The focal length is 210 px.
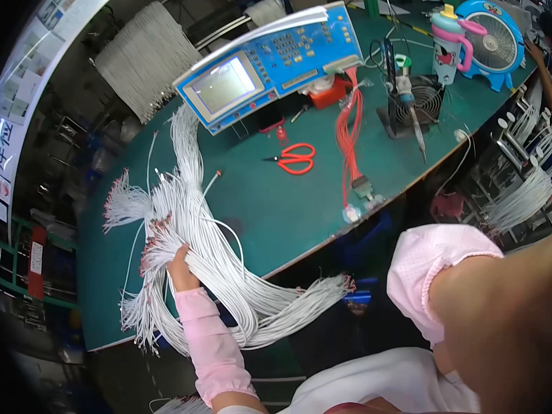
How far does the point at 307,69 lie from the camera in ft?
1.308

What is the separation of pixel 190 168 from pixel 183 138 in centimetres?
14.0

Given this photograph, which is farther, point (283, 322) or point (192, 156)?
point (192, 156)

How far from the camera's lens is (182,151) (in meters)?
0.597

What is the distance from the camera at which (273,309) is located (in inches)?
16.59

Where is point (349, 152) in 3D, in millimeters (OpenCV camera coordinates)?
(152, -114, 414)

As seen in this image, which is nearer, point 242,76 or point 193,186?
point 242,76

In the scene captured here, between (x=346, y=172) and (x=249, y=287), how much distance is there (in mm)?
300

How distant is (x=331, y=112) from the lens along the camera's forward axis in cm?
49.5

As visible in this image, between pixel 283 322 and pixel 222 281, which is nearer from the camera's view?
pixel 222 281

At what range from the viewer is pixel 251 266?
1.388 ft

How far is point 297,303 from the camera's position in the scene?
463 millimetres

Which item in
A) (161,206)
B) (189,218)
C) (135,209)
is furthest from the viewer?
(135,209)

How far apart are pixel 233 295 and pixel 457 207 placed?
1127 millimetres

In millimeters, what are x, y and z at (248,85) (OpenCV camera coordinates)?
(-67, -270, 417)

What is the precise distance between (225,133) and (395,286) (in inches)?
23.62

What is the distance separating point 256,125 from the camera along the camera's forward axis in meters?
0.555

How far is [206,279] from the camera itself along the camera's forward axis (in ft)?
1.299

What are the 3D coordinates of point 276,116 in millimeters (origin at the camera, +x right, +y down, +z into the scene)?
(-2, -245, 536)

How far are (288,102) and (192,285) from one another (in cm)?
50.5

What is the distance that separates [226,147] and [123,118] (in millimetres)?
2547

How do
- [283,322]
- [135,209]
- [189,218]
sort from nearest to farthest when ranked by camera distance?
[283,322] < [189,218] < [135,209]

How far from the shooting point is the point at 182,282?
0.384m
